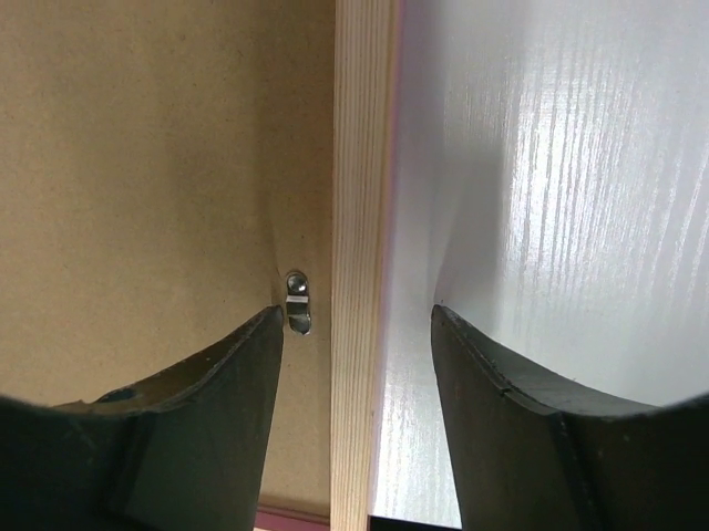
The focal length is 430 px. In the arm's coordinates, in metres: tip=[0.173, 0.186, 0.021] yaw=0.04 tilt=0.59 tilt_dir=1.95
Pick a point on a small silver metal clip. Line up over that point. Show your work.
Small silver metal clip: pixel (297, 301)
Spot straight below the gripper: (350, 311)
Offset right in the picture ≈ -0.020 m
Offset up in the picture ≈ 0.001 m
Picture right, in the arm's axes = (cos(yaw), sin(yaw)) = (cos(0.04), sin(0.04)) = (0.999, 0.040)
Picture up, in the arm's axes = (-sin(yaw), cos(yaw)) = (-0.040, 0.999)
Move = offset right · picture right + offset up · picture up = -0.020 · (0.999, 0.040) + 0.001 · (-0.040, 0.999) = (-0.020, 0.000) m
Target = tip + move = (0.173, 0.186) + (-0.020, 0.000) = (0.153, 0.186) m
Distance to move = √((-0.020)² + 0.000²) = 0.02000 m
Lined up to begin with (within 0.02 m)? 0.02000 ≥ 0.02, so no
